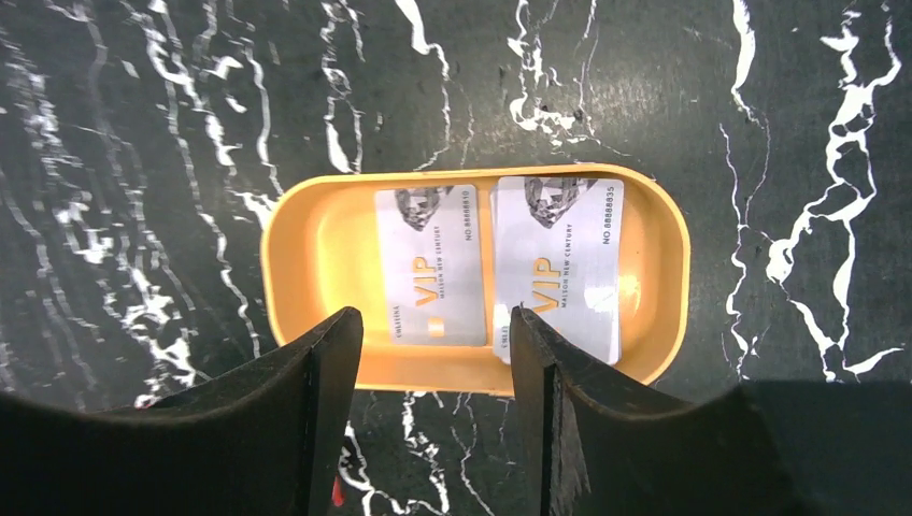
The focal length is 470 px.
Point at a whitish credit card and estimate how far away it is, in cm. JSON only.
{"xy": [426, 215], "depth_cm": 24.0}
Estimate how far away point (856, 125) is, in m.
0.199
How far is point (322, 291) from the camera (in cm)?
25.9
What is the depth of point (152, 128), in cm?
26.9
